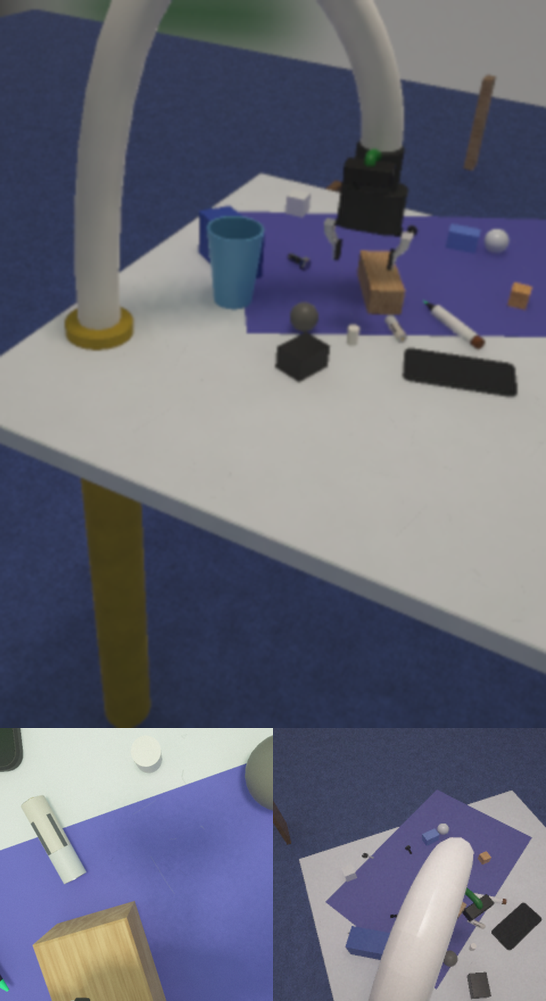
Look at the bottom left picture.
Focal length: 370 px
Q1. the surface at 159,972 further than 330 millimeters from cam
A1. no

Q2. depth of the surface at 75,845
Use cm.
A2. 21.8 centimeters

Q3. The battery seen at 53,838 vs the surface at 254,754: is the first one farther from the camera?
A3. yes

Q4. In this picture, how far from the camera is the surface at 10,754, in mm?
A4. 208 millimeters

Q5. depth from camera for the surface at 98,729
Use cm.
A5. 21.0 centimeters

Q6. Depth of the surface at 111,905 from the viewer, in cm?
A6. 22.0 centimeters

